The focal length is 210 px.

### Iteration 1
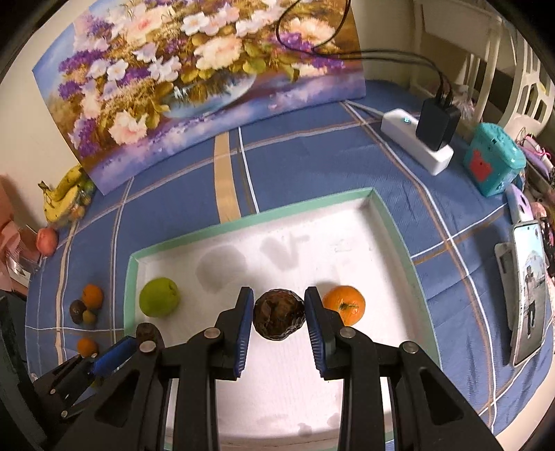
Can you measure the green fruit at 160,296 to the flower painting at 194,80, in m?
0.317 m

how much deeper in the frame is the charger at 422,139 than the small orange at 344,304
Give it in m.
0.058 m


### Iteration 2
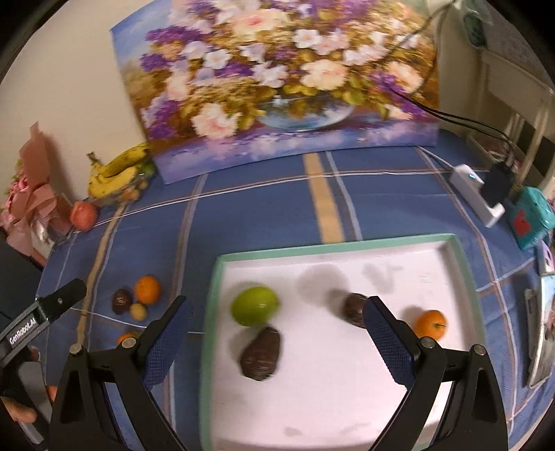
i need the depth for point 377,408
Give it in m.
0.139 m

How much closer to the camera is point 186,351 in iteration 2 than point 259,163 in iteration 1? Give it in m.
0.065 m

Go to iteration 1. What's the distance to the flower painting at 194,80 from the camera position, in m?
0.251 m

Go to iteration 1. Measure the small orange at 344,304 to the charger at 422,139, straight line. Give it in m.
0.236 m

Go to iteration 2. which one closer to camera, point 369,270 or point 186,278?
point 369,270

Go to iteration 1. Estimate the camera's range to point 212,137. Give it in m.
0.337 m

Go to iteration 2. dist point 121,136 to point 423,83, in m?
0.664 m

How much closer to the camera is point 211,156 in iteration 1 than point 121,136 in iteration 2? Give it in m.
0.066 m

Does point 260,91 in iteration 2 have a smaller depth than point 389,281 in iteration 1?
no

